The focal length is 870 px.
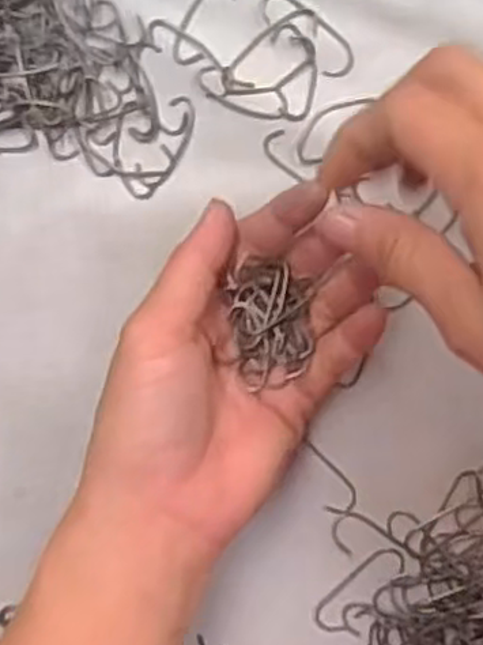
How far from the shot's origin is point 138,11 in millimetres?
335

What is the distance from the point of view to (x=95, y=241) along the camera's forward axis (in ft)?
1.140

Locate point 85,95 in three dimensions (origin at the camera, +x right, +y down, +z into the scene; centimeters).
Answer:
(-6.1, -8.9, 34.2)

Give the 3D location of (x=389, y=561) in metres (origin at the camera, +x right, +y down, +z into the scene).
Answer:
(0.061, 0.096, 0.363)

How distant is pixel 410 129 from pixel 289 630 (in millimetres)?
229

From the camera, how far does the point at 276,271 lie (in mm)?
324

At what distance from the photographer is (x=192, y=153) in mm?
342

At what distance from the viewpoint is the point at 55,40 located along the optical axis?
0.336 m

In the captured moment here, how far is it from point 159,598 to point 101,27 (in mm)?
208

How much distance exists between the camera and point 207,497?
29.6 centimetres

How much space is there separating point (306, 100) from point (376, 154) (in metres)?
0.099

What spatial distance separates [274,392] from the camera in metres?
0.322

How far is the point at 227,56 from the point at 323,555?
0.203 metres

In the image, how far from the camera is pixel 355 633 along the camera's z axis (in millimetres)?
369

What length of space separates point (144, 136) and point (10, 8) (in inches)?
2.69

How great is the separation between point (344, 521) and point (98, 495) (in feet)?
0.382

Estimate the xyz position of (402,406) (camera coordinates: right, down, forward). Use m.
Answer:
(0.065, 0.033, 0.351)

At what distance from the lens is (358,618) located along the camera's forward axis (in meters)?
0.369
